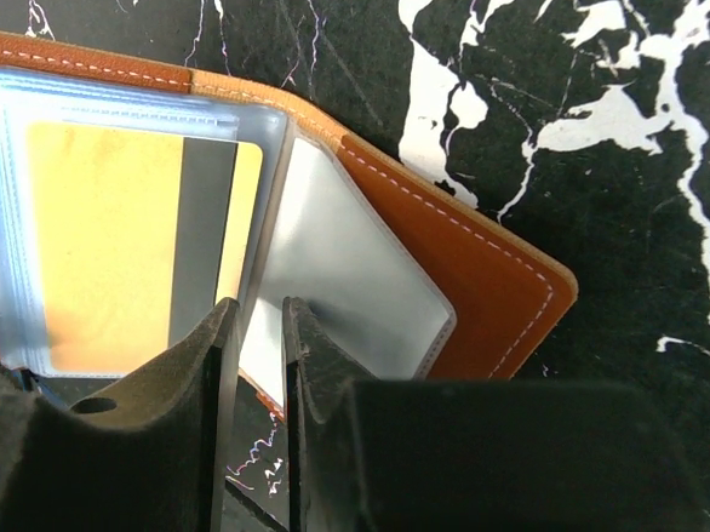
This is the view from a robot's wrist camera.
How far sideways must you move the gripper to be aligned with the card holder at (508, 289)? It comes to 5.2 cm to the right.
